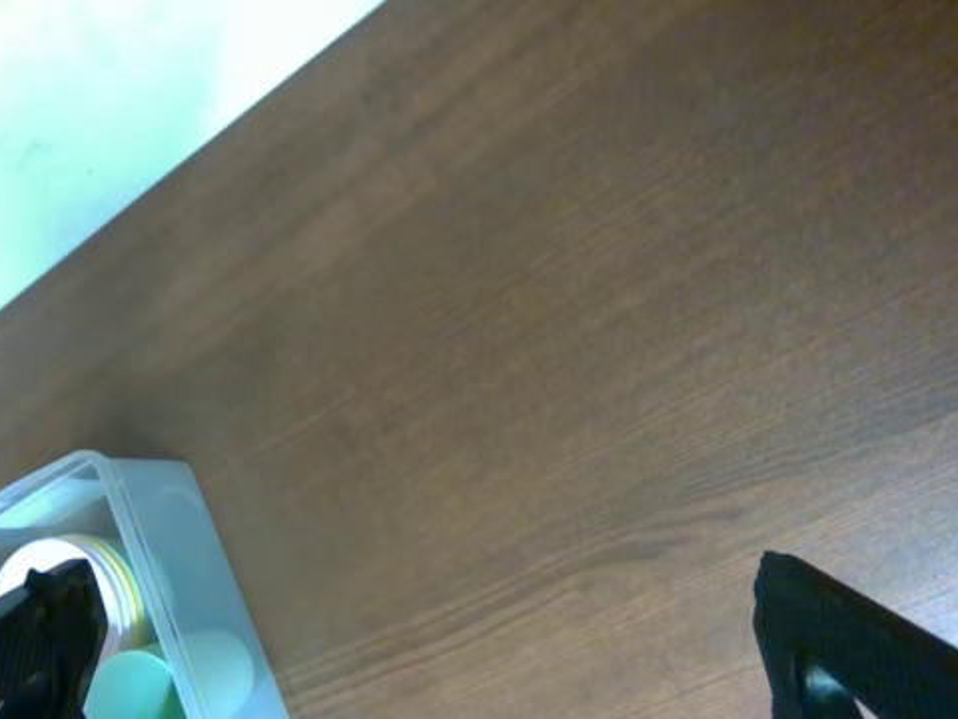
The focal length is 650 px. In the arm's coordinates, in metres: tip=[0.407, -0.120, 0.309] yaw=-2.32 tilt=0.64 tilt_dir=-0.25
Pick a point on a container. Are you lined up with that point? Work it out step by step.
Container: pixel (128, 500)
Where the gripper would land, going straight down: (589, 478)
Gap right in the image ≈ -0.269 m
Gap up in the image ≈ -0.017 m
Image right, in the arm's axes = (cos(yaw), sin(yaw)) = (cos(-2.32), sin(-2.32)) = (-0.681, -0.732)
Image up, in the arm's axes = (-sin(yaw), cos(yaw)) = (0.732, -0.681)
Move = gap right · image right + gap up · image up = -0.269 · (-0.681, -0.732) + (-0.017) · (0.732, -0.681) = (0.171, 0.208) m
Target = tip + move = (0.407, -0.120) + (0.171, 0.208) = (0.578, 0.088) m
Distance to move = √(0.171² + 0.208²) = 0.269 m
Lined up (within 0.02 m)? 0.269 ≥ 0.02, so no
